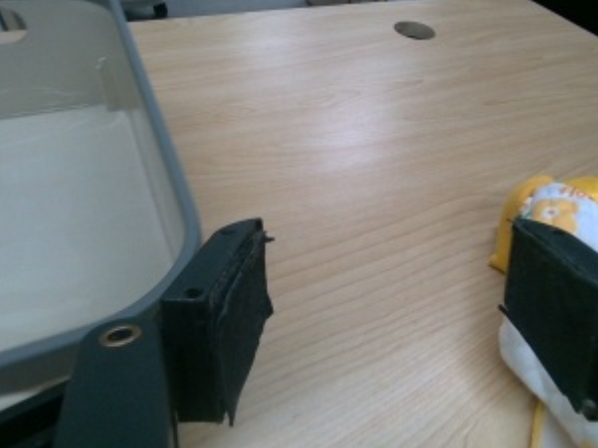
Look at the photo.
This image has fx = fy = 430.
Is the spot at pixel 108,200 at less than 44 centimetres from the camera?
yes
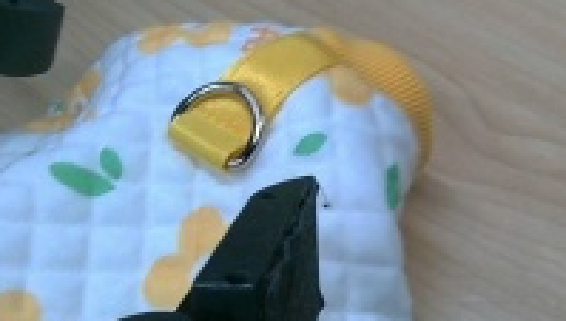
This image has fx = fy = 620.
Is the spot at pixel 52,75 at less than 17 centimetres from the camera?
no
